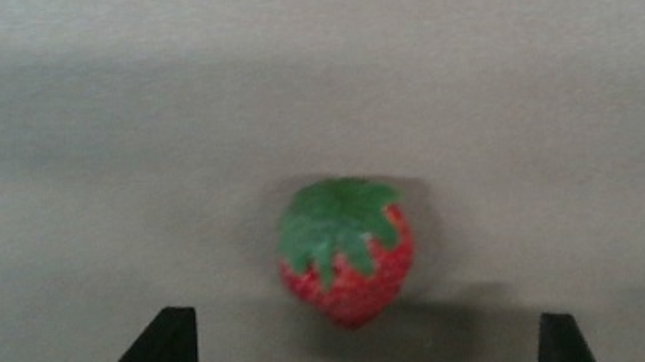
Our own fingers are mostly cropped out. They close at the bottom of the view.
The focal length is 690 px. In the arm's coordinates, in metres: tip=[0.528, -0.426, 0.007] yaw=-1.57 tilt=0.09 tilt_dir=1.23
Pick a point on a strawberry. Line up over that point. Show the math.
Strawberry: pixel (343, 229)
Where the gripper would land: (373, 341)
Error right in the image ≈ -0.003 m
Error up in the image ≈ 0.034 m
Image right, in the arm's axes = (cos(yaw), sin(yaw)) = (cos(-1.57), sin(-1.57)) = (0.001, -1.000)
Image up, in the arm's axes = (-sin(yaw), cos(yaw)) = (1.000, 0.001)
Move = error right * image right + error up * image up = -0.003 * (0.001, -1.000) + 0.034 * (1.000, 0.001) = (0.034, 0.003) m
New position = tip + move = (0.528, -0.426) + (0.034, 0.003) = (0.562, -0.423) m
Length of the move = sqrt(0.034^2 + 0.003^2) = 0.034 m
Lined up before moving (within 0.02 m)? 0.034 >= 0.02, so no
